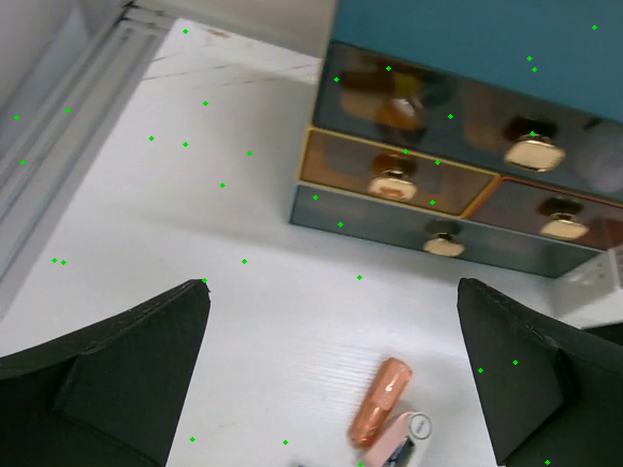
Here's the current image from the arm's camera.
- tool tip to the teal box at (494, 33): 10.0 inches
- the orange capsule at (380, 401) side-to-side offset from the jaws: 1.4 inches to the right
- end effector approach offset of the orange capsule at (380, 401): 1.8 inches
